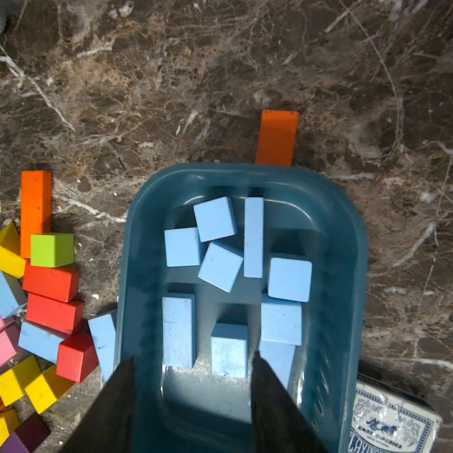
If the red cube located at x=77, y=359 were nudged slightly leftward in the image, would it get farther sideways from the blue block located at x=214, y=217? Yes.
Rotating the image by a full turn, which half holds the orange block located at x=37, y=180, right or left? Left.
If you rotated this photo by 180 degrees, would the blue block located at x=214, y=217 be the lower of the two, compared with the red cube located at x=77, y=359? Yes.
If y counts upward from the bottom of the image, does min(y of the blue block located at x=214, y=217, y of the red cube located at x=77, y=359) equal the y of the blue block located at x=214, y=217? No.
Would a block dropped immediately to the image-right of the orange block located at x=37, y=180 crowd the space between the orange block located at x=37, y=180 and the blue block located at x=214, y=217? Yes.
